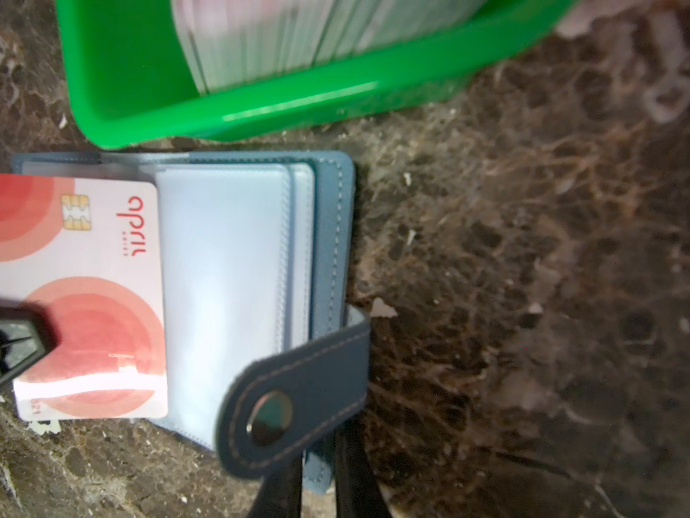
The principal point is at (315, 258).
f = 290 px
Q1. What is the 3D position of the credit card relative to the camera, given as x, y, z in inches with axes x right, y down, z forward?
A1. (-3.2, 0.0, 4.0)

